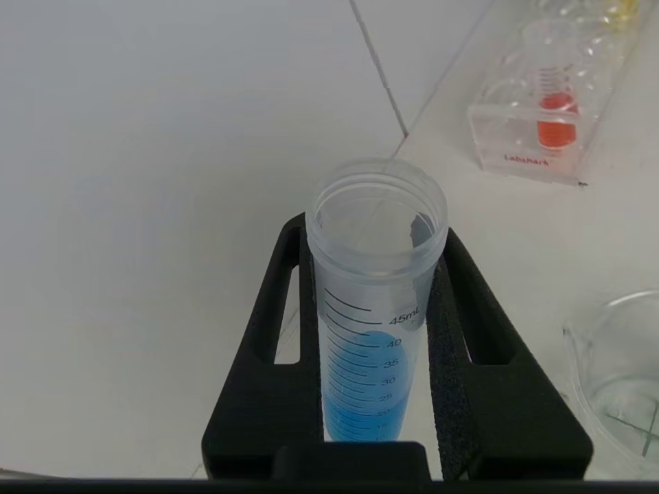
> What's the depth to the spot at pixel [605, 27]?
A. 44.4 centimeters
B. 24.8 centimeters
A
> Work out how far the spot at pixel [586, 392] is from the spot at pixel [111, 120].
A. 3.9 centimeters
B. 8.0 centimeters
C. 16.3 centimeters
D. 33.5 centimeters
D
> what depth is the spot at pixel [339, 350] at
A. 12.0 centimeters
B. 23.8 centimeters
A
> Quick one: depth of the spot at pixel [536, 198]?
A. 65.4 centimeters
B. 37.9 centimeters
B
> distance the spot at pixel [339, 350] and the spot at pixel [281, 193]
A. 52.0 centimeters
B. 25.2 centimeters
B
> Tell me whether the spot at pixel [111, 120] is closer to the camera than the spot at pixel [281, 193].
A. No
B. Yes
B
> What's the straight distance from the spot at pixel [641, 150] over to the spot at pixel [536, 198]?
A. 19.6 centimeters
B. 9.3 centimeters
B
